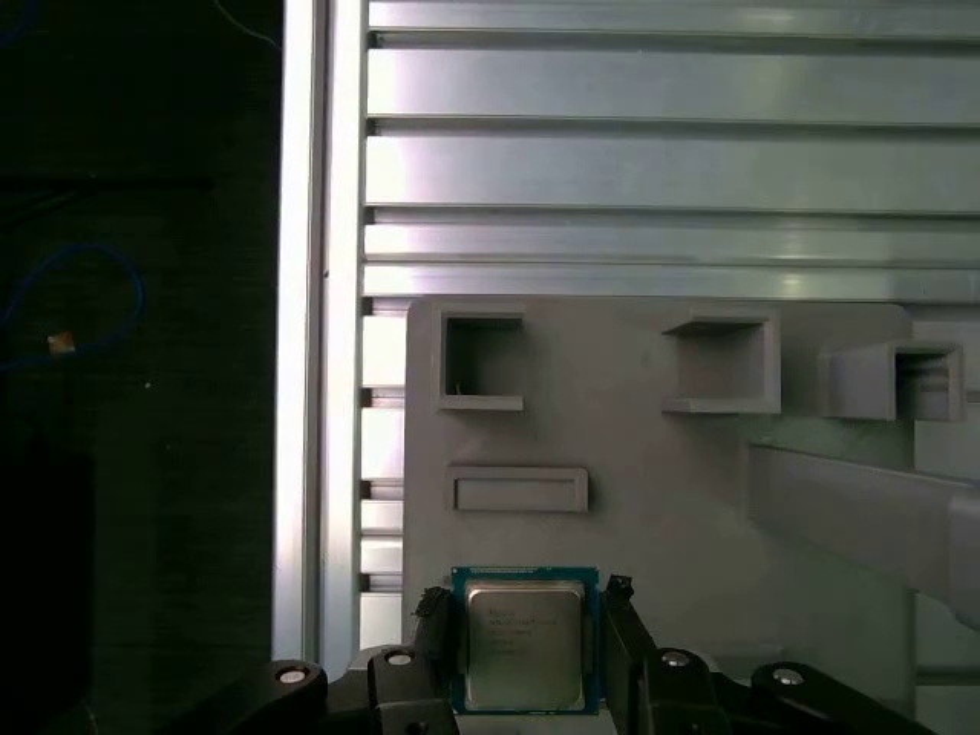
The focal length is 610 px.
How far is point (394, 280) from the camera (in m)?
0.269
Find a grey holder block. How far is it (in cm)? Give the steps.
Position in the image: (879, 375)
Endpoints: (892, 342), (892, 420)
Apparent size = 420 - 342 = 78 px
Physical size ≈ 2.9 cm
Depth = focal length · physical size / apparent size = 610 · 2.9 / 78 = 22.7 cm
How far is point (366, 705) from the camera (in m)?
0.104
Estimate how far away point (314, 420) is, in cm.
26.8
